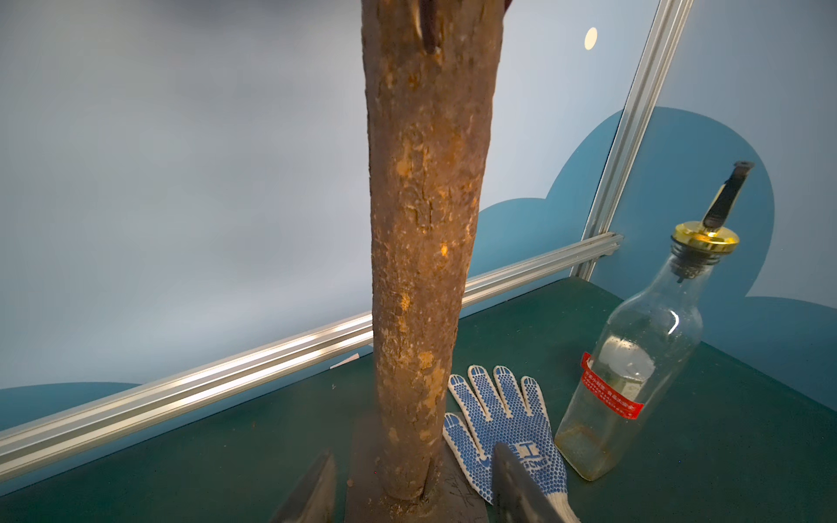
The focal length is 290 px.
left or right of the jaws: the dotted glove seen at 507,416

right

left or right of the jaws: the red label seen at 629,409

right

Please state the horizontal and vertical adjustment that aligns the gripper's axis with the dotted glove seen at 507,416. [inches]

4.6 in to the right, 8.4 in down

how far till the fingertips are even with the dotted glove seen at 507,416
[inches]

7.6 in

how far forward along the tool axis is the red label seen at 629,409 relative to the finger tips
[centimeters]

11.7 cm

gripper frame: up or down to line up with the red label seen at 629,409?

down

